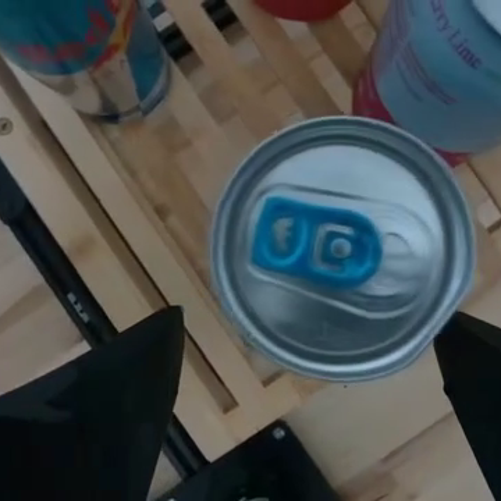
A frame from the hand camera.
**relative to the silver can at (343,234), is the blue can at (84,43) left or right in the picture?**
left

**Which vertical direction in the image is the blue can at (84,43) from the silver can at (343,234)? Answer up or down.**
up

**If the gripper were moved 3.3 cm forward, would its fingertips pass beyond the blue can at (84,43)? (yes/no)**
no

